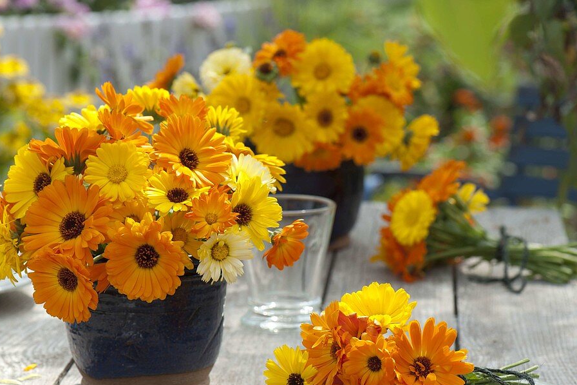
Prompt: What's the biggest dimension of the clear glass tumbler at column 295, row 279, in cm? A rough figure will do.
Response: 14

Prompt: Grasp planning: width of the clear glass tumbler at column 295, row 279, in cm? A rough figure will do.
Response: 8

Prompt: What's the range from the camera to the blue ceramic pot at column 151, row 343, in cm? A rough figure will do.
Response: 115

Prompt: Depth reading at the bouquet of calendula at column 131, row 204, in cm? A rough figure will do.
Response: 108

Prompt: Identify whichever of the clear glass tumbler at column 295, row 279 and the orange calendula flower at column 430, row 364 lies farther from the camera.
Response: clear glass tumbler

